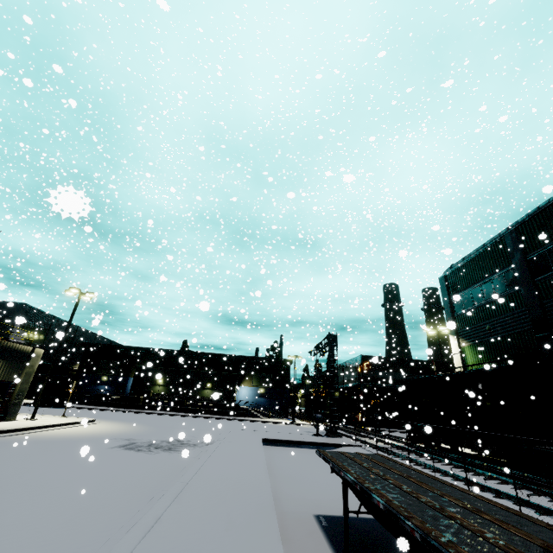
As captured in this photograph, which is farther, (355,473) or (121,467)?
(121,467)

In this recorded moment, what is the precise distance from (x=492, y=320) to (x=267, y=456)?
19.1m

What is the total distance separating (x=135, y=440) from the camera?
16766 millimetres

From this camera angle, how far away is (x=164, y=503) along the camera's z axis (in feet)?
21.4

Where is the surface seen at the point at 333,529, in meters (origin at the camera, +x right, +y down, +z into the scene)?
(1.48, 6.51, 7.12)

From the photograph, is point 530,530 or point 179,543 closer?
point 530,530

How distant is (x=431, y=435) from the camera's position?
63.4 feet

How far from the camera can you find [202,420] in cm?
3516

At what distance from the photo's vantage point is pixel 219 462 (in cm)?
1132

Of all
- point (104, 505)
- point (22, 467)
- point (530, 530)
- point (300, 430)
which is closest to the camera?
point (530, 530)

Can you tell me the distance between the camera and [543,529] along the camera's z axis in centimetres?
358

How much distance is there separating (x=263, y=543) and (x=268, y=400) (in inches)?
2054

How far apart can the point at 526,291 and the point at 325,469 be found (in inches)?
677

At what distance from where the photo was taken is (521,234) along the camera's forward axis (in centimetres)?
1938

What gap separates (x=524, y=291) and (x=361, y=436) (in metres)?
18.7

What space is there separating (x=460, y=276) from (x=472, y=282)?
63.6 inches

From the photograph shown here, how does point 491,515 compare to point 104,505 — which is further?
point 104,505

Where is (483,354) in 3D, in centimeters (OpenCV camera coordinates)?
(1622, 613, 2167)

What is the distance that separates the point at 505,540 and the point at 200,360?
5694 centimetres

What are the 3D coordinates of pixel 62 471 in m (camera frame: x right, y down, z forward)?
(-7.34, 6.69, 9.49)

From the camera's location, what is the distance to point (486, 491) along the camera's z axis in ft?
32.9

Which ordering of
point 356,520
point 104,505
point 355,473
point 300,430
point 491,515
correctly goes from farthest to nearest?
point 300,430 → point 356,520 → point 104,505 → point 355,473 → point 491,515

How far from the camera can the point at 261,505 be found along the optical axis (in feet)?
23.0
